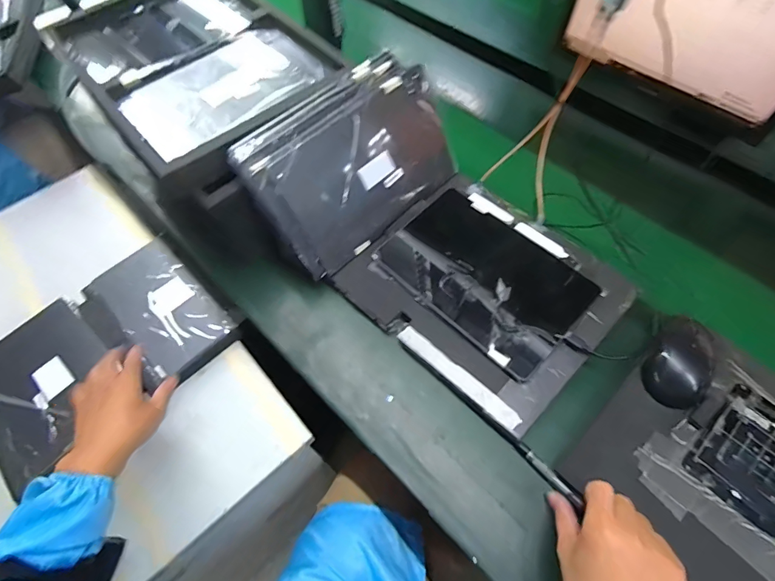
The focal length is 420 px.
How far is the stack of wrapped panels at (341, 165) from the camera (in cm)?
56.0
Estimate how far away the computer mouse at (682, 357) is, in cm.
48.0
